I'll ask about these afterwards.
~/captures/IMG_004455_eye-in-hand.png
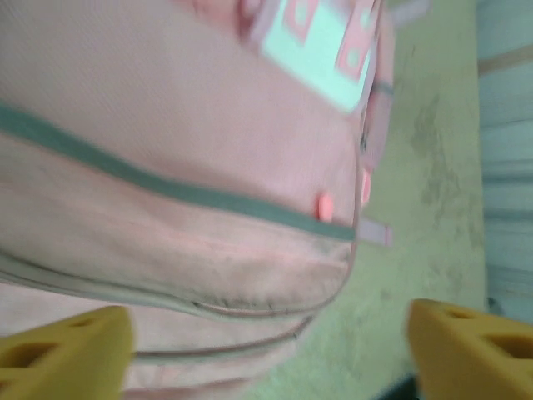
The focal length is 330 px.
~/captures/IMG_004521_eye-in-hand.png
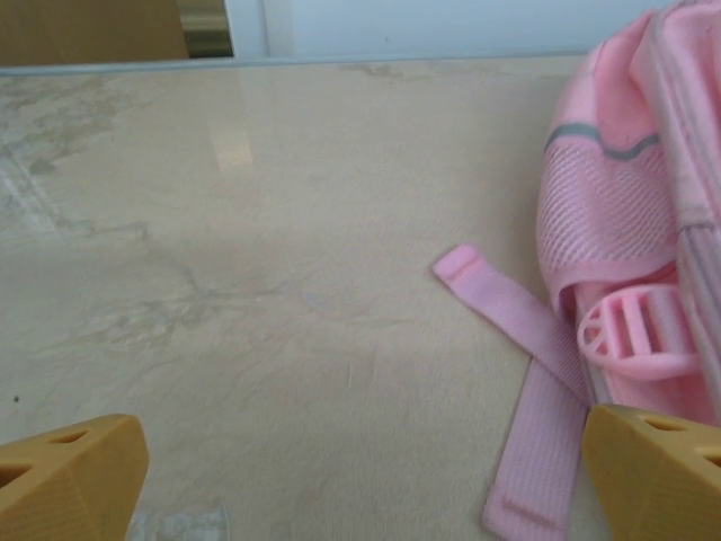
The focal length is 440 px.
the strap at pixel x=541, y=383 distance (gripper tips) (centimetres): 11.9
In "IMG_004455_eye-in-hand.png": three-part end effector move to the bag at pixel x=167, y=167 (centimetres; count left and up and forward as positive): [4.9, 1.5, 8.2]
